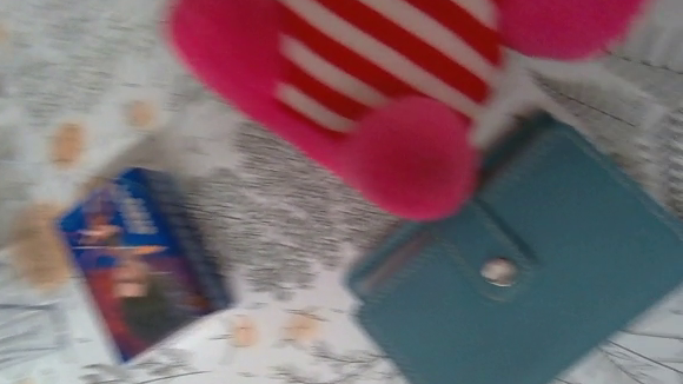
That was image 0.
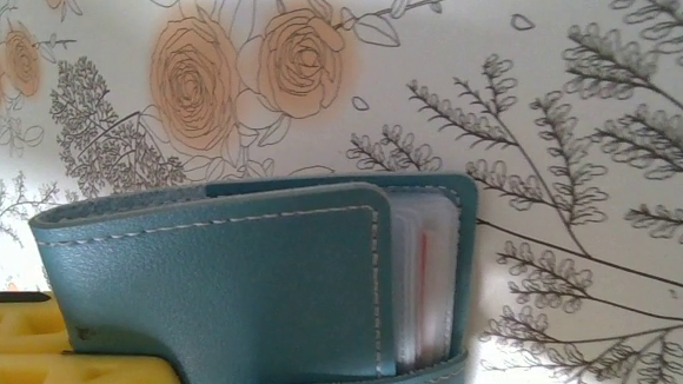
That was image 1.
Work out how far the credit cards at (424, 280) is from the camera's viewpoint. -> around 9.4cm
